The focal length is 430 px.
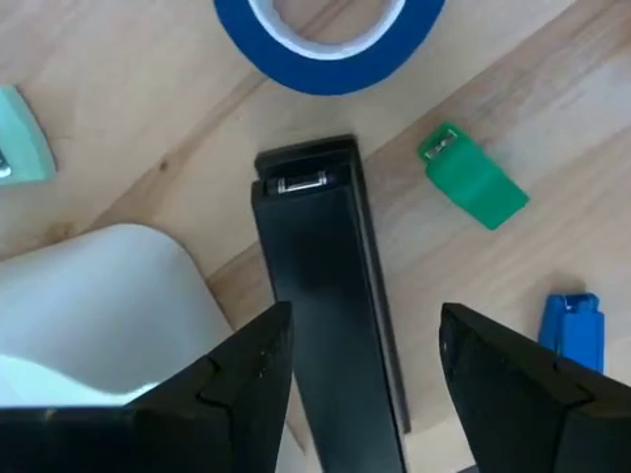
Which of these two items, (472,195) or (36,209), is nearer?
(472,195)

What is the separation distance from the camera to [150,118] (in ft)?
0.498

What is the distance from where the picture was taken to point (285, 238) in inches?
5.18

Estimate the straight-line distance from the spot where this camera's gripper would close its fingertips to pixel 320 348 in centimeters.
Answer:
4.7

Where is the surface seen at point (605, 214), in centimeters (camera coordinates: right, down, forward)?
(10.9, -0.8, 15.6)

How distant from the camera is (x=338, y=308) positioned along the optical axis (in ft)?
0.468

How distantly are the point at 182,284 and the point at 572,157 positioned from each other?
0.485ft

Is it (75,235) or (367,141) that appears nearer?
(367,141)

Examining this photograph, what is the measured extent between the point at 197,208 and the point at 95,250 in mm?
39

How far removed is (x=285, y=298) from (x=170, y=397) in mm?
81

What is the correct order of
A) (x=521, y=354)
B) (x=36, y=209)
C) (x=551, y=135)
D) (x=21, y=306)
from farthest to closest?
(x=36, y=209)
(x=551, y=135)
(x=21, y=306)
(x=521, y=354)

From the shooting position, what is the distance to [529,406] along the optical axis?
0.217 feet

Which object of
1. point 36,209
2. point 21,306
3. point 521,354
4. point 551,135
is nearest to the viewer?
point 521,354

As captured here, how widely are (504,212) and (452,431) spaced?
5.45 inches

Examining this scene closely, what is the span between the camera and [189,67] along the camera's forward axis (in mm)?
142

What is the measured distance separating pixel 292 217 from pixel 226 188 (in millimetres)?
46

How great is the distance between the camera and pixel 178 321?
14.9 cm

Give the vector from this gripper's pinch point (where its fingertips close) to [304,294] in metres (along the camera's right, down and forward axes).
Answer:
(-0.016, -0.001, 0.032)

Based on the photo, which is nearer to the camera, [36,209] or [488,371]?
[488,371]

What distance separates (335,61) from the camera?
12.7 cm

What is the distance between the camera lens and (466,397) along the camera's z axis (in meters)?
0.089

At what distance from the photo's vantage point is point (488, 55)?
0.435 feet

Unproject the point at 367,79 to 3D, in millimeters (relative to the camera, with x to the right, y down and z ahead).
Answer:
(16, -48, 130)

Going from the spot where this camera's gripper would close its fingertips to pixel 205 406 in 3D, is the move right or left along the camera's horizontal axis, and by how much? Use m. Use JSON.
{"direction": "left", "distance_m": 0.027}

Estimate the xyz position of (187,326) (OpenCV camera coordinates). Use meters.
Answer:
(-0.046, 0.032, 0.152)

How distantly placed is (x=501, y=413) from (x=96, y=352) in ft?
0.344

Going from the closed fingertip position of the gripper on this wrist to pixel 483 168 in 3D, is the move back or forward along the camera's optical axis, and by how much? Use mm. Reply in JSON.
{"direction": "forward", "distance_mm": 30}
